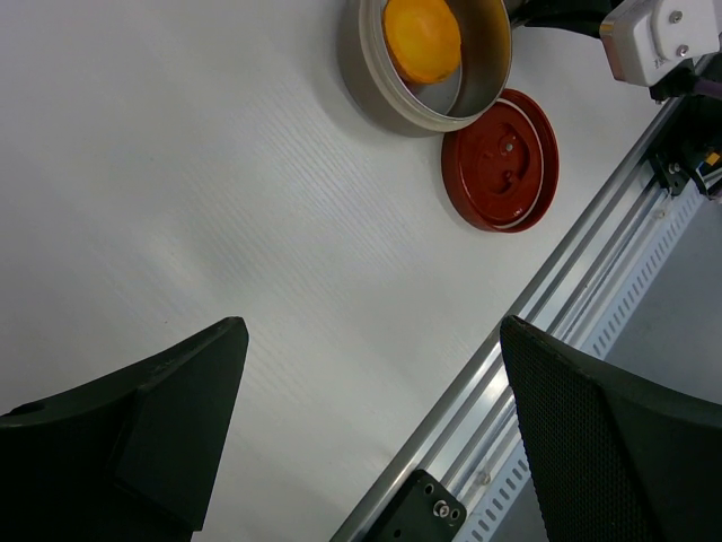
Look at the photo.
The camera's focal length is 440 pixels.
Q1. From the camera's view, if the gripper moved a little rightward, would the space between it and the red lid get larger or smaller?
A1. smaller

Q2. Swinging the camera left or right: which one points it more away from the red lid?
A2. left

